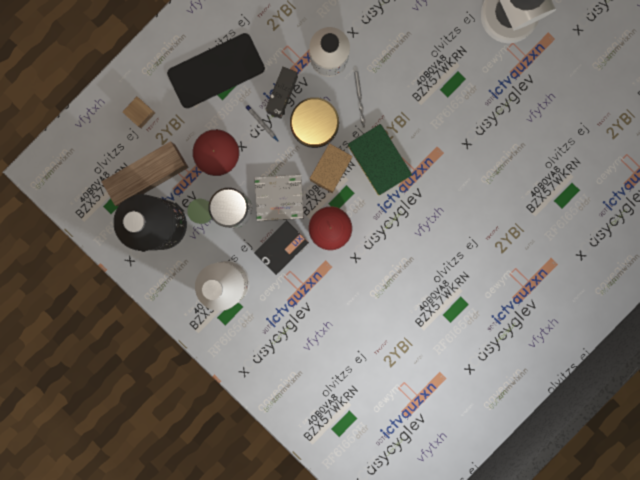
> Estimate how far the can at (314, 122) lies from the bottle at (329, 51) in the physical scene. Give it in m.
The distance from the bottle at (329, 51) to the can at (314, 122) is 0.16 meters.
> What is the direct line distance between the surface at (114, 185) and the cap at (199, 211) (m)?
As the crow flies, the surface at (114, 185) to the cap at (199, 211) is 0.15 meters.
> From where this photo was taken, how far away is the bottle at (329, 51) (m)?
The depth at the bottle at (329, 51) is 1.89 meters.
